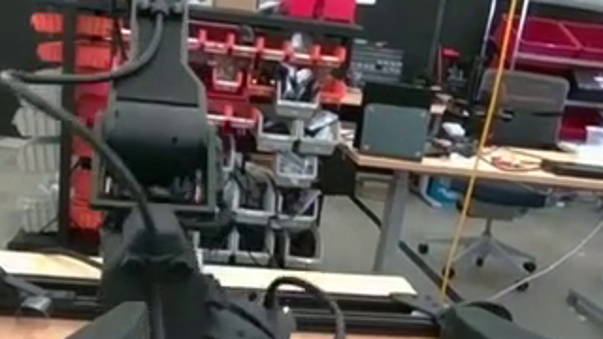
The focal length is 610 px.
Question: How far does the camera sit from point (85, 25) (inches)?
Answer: Point (85, 25) sits about 102.3 in away.

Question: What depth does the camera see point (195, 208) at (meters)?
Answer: About 0.368 m from the camera.

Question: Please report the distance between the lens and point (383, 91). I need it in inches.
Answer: It's roughly 91.4 in from the lens.

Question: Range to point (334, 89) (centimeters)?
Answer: It's about 241.1 cm away.

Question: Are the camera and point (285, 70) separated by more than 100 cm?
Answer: Yep

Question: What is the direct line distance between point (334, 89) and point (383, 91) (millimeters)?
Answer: It comes to 197 mm.

